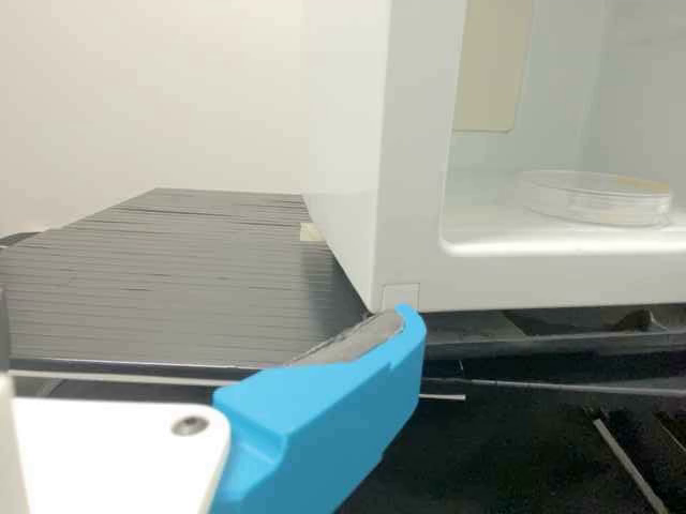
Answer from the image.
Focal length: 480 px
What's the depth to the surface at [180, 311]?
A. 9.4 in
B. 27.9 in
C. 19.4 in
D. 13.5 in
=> D. 13.5 in
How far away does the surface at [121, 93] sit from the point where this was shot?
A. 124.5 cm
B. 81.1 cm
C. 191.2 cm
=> B. 81.1 cm
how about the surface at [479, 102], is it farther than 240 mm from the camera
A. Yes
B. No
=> A. Yes
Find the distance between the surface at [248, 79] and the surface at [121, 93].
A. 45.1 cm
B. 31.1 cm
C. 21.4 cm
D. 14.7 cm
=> C. 21.4 cm
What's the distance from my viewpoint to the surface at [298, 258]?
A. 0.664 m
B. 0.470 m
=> B. 0.470 m
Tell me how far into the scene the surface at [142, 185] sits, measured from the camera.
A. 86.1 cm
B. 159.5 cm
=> A. 86.1 cm
